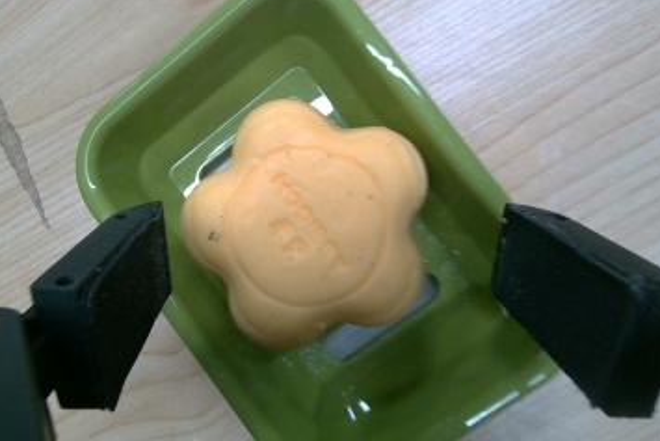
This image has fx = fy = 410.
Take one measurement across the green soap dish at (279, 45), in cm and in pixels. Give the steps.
Real size ≈ 9.0 cm
Edge pixels: (184, 338), (459, 137)
Size in pixels = √((459 - 184)² + (338 - 137)²) = 341 px
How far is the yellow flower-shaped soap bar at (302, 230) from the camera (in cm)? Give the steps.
Real size ≈ 6.0 cm
Edge pixels: (296, 344), (310, 106)
Size in pixels = √((310 - 296)² + (344 - 106)²) = 238 px
Depth = focal length × real size / size in pixels = 410 × 6.0 / 238 = 10.3 cm
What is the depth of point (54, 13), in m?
0.155
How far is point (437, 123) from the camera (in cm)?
10.2
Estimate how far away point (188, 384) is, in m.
0.150
